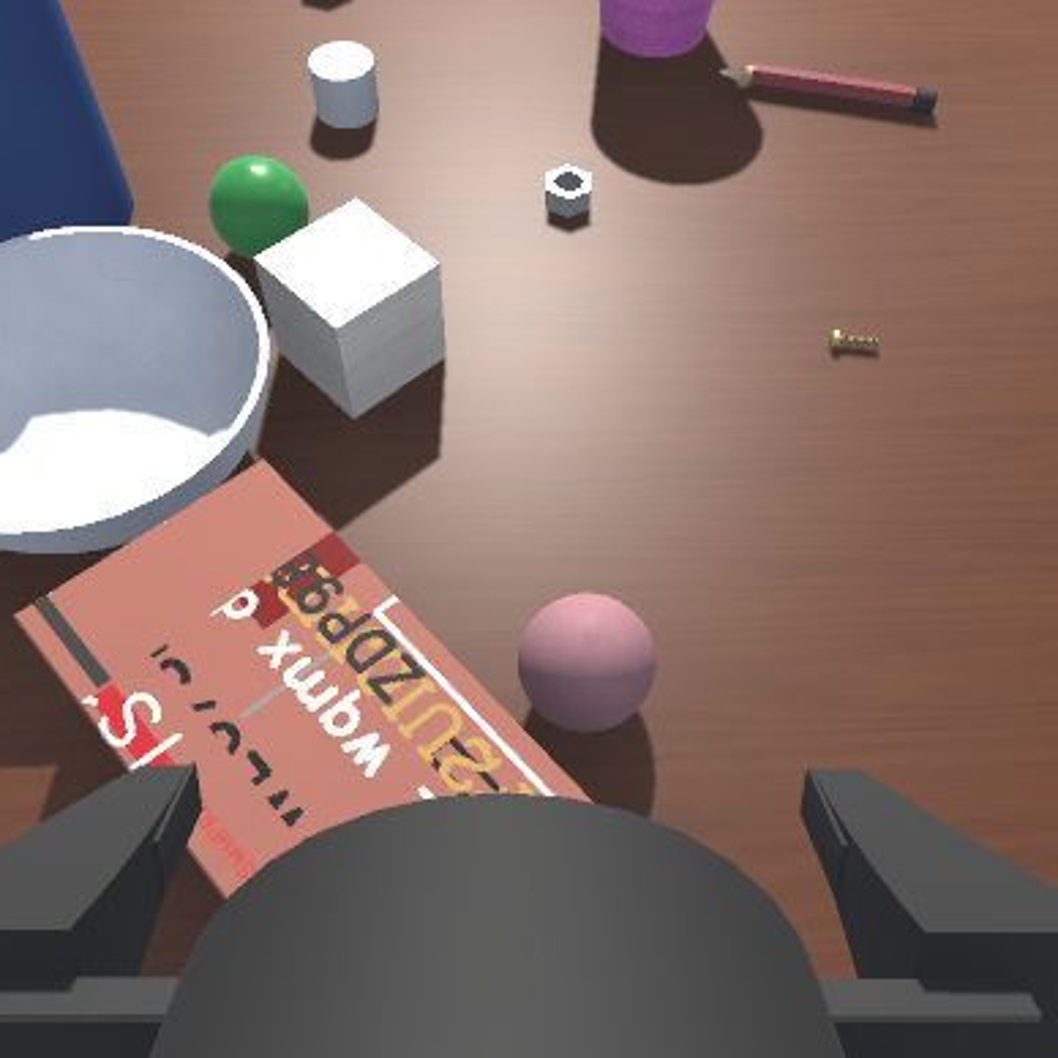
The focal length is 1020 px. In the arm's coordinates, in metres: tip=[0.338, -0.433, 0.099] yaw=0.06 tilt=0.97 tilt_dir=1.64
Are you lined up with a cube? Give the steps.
Cube: pixel (355, 306)
Where the gripper would land if it went straight down: (505, 939)
Error right in the picture ~ -0.055 m
Error up in the picture ~ 0.215 m
Picture right, in the arm's axes = (cos(yaw), sin(yaw)) = (cos(0.06), sin(0.06)) = (0.998, 0.060)
Picture up, in the arm's axes = (-sin(yaw), cos(yaw)) = (-0.060, 0.998)
Move = error right * picture right + error up * picture up = -0.055 * (0.998, 0.060) + 0.215 * (-0.060, 0.998) = (-0.068, 0.211) m
Goal = tip + move = (0.338, -0.433) + (-0.068, 0.211) = (0.270, -0.222) m
Length of the move = sqrt((-0.068)**2 + 0.211**2) = 0.222 m
Lined up (within 0.02 m)? 0.222 >= 0.02, so no
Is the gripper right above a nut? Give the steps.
Nut: pixel (568, 192)
Where the gripper would land if it went straight down: (505, 939)
Error right in the picture ~ 0.023 m
Error up in the picture ~ 0.323 m
Picture right, in the arm's axes = (cos(yaw), sin(yaw)) = (cos(0.06), sin(0.06)) = (0.998, 0.060)
Picture up, in the arm's axes = (-sin(yaw), cos(yaw)) = (-0.060, 0.998)
Move = error right * picture right + error up * picture up = 0.023 * (0.998, 0.060) + 0.323 * (-0.060, 0.998) = (0.004, 0.324) m
Goal = tip + move = (0.338, -0.433) + (0.004, 0.324) = (0.342, -0.109) m
Length of the move = sqrt(0.004**2 + 0.324**2) = 0.324 m
Lined up (within 0.02 m)? 0.324 >= 0.02, so no
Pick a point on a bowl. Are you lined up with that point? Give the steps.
Bowl: pixel (64, 388)
Where the gripper would land if it went straight down: (505, 939)
Error right in the picture ~ -0.171 m
Error up in the picture ~ 0.213 m
Picture right, in the arm's axes = (cos(yaw), sin(yaw)) = (cos(0.06), sin(0.06)) = (0.998, 0.060)
Picture up, in the arm's axes = (-sin(yaw), cos(yaw)) = (-0.060, 0.998)
Move = error right * picture right + error up * picture up = -0.171 * (0.998, 0.060) + 0.213 * (-0.060, 0.998) = (-0.183, 0.202) m
Goal = tip + move = (0.338, -0.433) + (-0.183, 0.202) = (0.155, -0.231) m
Length of the move = sqrt((-0.183)**2 + 0.202**2) = 0.273 m
Lined up (within 0.02 m)? 0.273 >= 0.02, so no
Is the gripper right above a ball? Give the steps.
Ball: pixel (587, 663)
Where the gripper would land if it went straight down: (505, 939)
Error right in the picture ~ 0.023 m
Error up in the picture ~ 0.081 m
Picture right, in the arm's axes = (cos(yaw), sin(yaw)) = (cos(0.06), sin(0.06)) = (0.998, 0.060)
Picture up, in the arm's axes = (-sin(yaw), cos(yaw)) = (-0.060, 0.998)
Move = error right * picture right + error up * picture up = 0.023 * (0.998, 0.060) + 0.081 * (-0.060, 0.998) = (0.018, 0.082) m
Goal = tip + move = (0.338, -0.433) + (0.018, 0.082) = (0.356, -0.351) m
Length of the move = sqrt(0.018**2 + 0.082**2) = 0.084 m
Lined up (within 0.02 m)? 0.084 >= 0.02, so no
